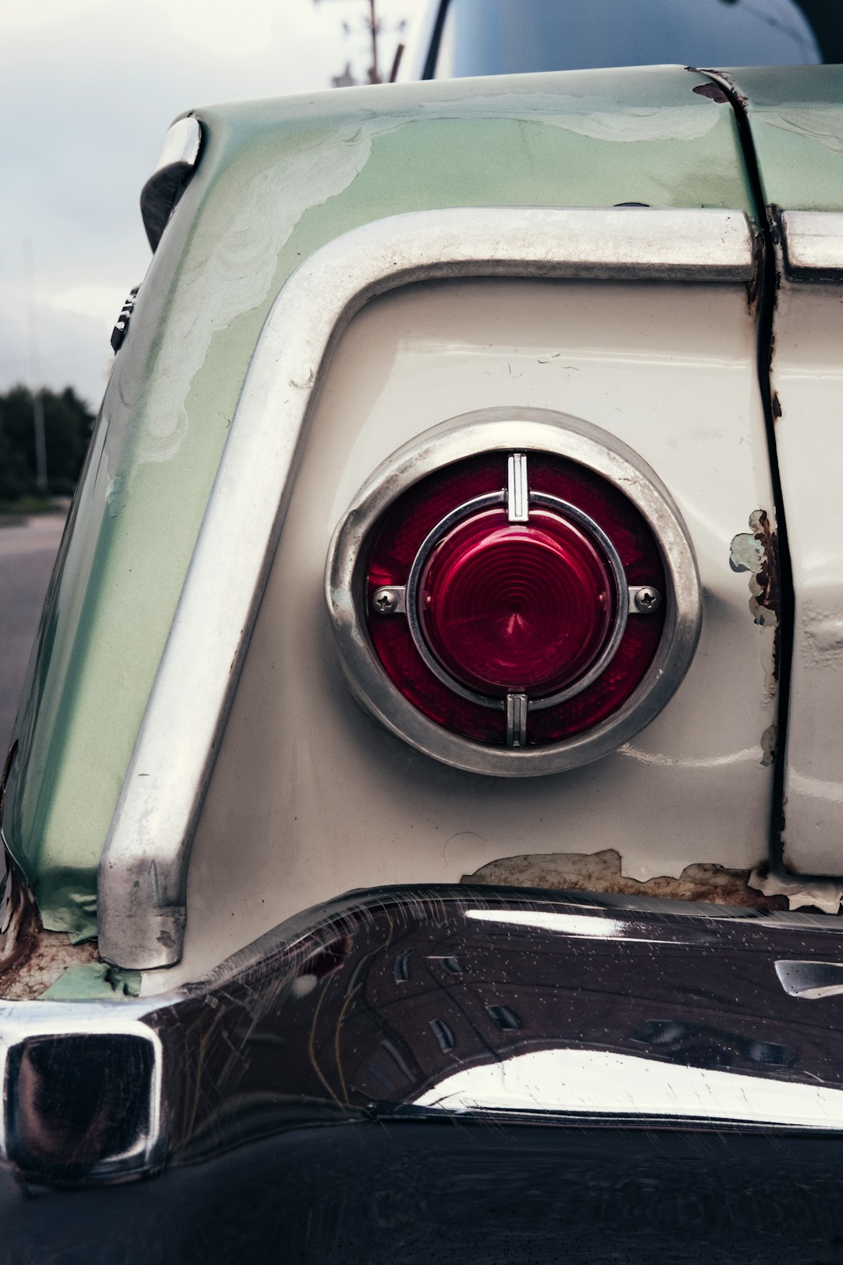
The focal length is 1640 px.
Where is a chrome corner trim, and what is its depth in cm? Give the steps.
Pixel: (268, 486)
Edge pixels: (97, 922), (528, 208)
Span in the image = √((528 - 97)² + (922 - 208)²) = 834 px
Actual span ≈ 37.2 cm
Depth = focal length × actual span / span in the image = 1640 × 37.2 / 834 = 73.2 cm
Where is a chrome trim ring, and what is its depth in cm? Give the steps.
Pixel: (510, 439)
Edge pixels: (332, 624), (691, 546)
Span in the image = √((691 - 332)² + (624 - 546)²) = 367 px
Actual span ≈ 15.9 cm
Depth = focal length × actual span / span in the image = 1640 × 15.9 / 367 = 71.1 cm
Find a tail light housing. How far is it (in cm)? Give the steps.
Pixel: (513, 592)
Edge pixels: (329, 562), (698, 625)
Span in the image = √((698 - 329)² + (625 - 562)²) = 374 px
Actual span ≈ 16.3 cm
Depth = focal length × actual span / span in the image = 1640 × 16.3 / 374 = 71.5 cm
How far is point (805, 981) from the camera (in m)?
0.679
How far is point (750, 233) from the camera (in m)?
0.737
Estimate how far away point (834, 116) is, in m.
0.794
